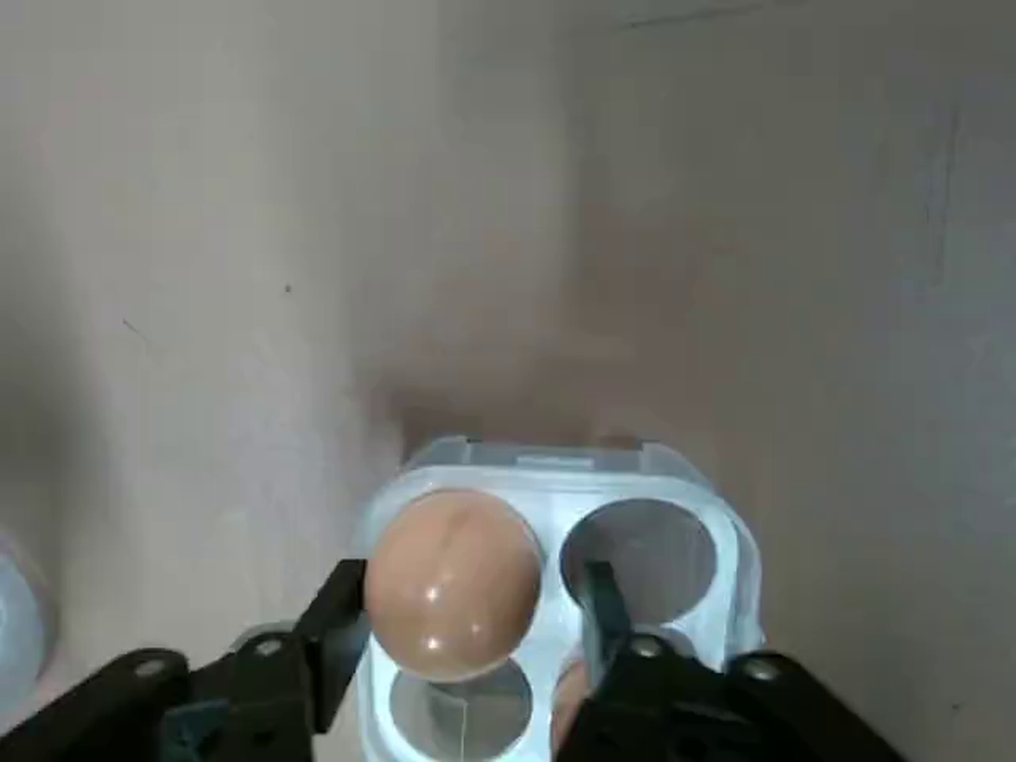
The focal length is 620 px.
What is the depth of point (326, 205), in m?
0.174
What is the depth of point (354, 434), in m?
0.189
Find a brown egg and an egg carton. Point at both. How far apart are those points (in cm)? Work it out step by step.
Brown egg: at (453, 567), depth ≈ 13.1 cm
Egg carton: at (556, 484), depth ≈ 15.0 cm
Offset across the image ≈ 2.8 cm
Depth offset = 15.0 − 13.1 = 1.9 cm
Total distance = √(offset across the image² + depth offset²) = √(2.8² + 1.9²) = 3.4 cm
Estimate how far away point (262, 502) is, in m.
0.197
